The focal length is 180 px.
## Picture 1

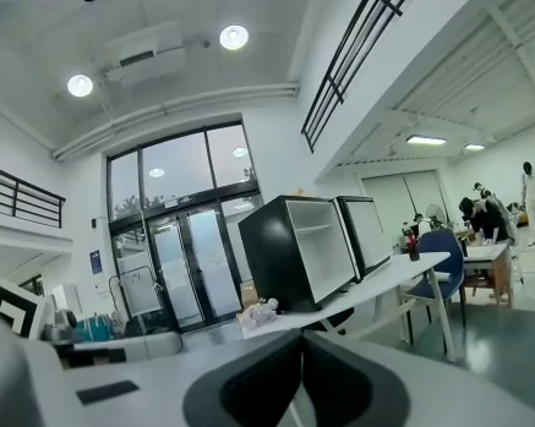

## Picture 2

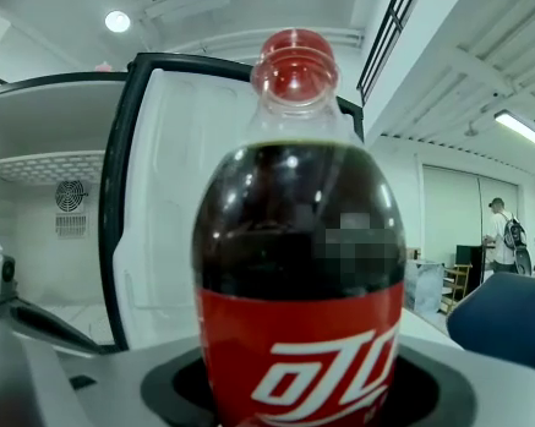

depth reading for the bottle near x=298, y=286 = 0.05 m
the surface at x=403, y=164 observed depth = 2.63 m
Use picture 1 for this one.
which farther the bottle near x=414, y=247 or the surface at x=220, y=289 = the surface at x=220, y=289
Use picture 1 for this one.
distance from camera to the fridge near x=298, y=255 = 0.67 m
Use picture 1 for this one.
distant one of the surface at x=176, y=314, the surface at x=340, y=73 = the surface at x=176, y=314
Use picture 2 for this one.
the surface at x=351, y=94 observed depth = 2.80 m
